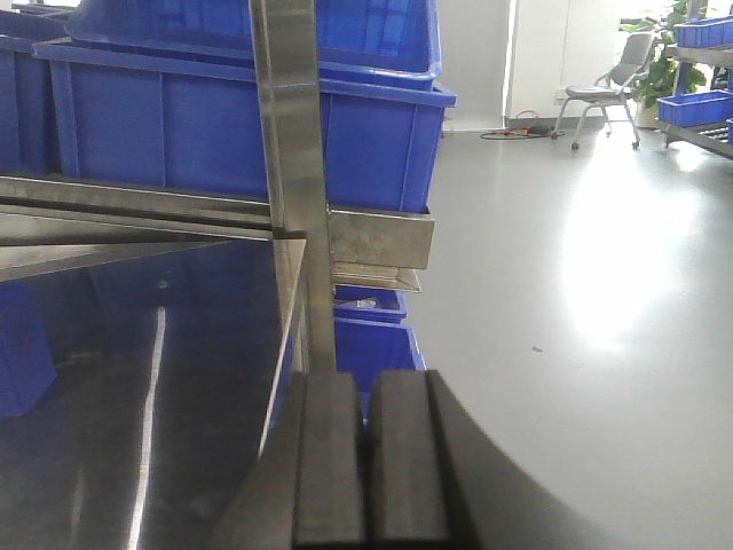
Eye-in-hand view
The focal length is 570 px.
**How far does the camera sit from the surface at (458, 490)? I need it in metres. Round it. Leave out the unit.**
0.08

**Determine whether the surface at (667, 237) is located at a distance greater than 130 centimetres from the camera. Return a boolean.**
true

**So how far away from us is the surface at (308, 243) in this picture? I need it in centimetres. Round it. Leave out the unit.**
65

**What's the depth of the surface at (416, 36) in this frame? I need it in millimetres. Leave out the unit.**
878

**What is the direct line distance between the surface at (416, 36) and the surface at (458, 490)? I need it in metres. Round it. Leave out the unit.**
0.88

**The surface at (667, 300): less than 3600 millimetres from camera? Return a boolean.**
true

